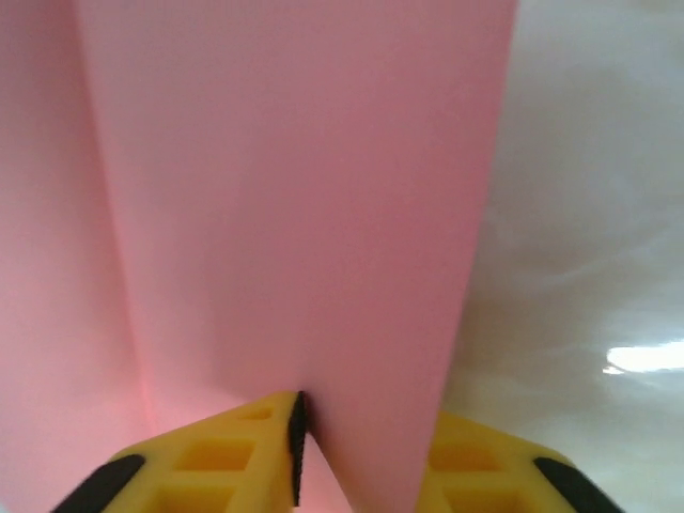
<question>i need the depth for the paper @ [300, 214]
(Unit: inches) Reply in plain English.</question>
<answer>Approximately 3.3 inches.</answer>
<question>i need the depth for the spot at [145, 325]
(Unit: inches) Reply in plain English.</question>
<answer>Approximately 4.7 inches.</answer>
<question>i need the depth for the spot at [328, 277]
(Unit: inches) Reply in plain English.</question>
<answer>Approximately 3.4 inches.</answer>
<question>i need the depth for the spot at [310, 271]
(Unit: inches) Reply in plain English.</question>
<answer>Approximately 3.4 inches.</answer>
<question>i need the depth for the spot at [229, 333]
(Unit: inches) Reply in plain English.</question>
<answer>Approximately 4.1 inches.</answer>
